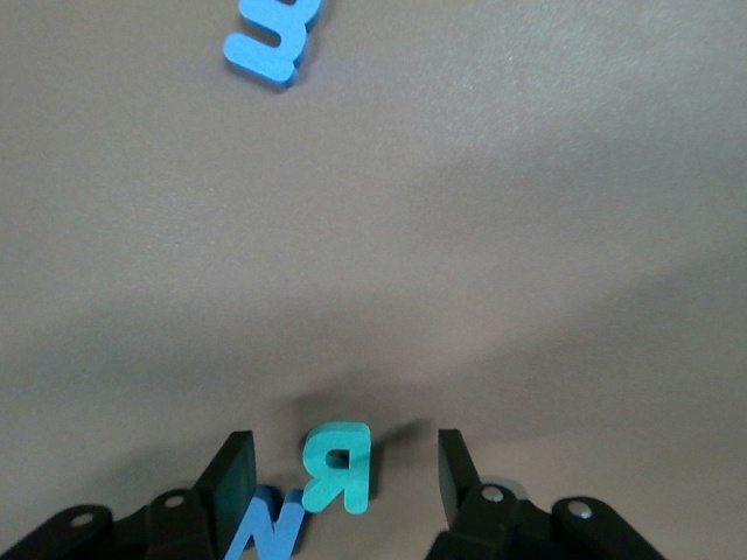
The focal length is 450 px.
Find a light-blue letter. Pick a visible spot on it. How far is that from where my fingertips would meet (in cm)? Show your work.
Where the fingertips would meet: pixel (346, 446), depth ≈ 16.4 cm
Light-blue letter: pixel (335, 475), depth ≈ 17.1 cm
Ahead = object depth - fingertip depth = 17.1 - 16.4 = 0.7 cm
Right of the fingertips ≈ -0.5 cm
Down from the fingertips ≈ 1.4 cm
Distance = √(ahead² + right² + down²) = √(0.7² + (-0.5)² + 1.4²) = 1.6 cm
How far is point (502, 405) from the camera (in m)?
0.174
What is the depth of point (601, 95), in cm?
15.5
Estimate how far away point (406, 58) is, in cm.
15.4
